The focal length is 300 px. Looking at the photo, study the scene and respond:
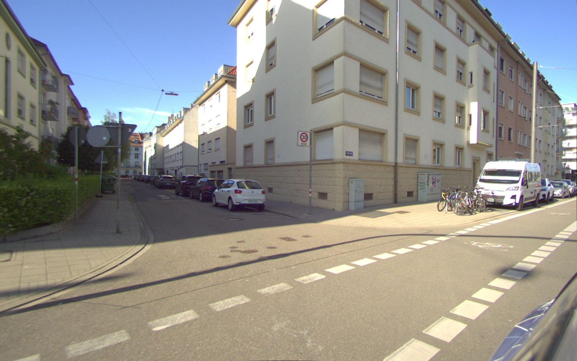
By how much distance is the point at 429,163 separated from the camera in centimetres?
1855

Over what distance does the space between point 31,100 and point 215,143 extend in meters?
18.2

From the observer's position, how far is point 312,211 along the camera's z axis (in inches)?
506

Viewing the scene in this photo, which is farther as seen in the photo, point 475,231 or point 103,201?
point 103,201

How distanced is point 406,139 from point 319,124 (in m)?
5.43

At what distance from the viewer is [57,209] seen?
24.2 feet

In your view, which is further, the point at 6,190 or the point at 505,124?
the point at 505,124

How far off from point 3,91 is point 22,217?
17975 mm

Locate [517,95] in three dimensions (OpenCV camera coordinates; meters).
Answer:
(24.69, -8.29, 31.71)

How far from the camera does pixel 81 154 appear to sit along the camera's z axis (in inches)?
1184

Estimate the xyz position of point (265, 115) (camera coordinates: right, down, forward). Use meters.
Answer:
(-1.32, -4.02, 20.14)

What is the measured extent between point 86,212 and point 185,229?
18.4 ft

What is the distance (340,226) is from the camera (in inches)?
367

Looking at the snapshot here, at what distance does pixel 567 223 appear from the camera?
983 cm

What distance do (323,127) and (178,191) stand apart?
14635 millimetres

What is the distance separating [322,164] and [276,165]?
4918 mm

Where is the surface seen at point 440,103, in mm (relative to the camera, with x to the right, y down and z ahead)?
(10352, -4694, 19848)

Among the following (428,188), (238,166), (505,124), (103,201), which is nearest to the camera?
(103,201)

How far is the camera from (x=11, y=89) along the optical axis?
2004 cm

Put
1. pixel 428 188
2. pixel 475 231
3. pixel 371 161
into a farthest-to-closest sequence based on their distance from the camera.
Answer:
pixel 428 188, pixel 371 161, pixel 475 231

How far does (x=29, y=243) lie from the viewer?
625cm

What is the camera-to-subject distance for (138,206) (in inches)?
614
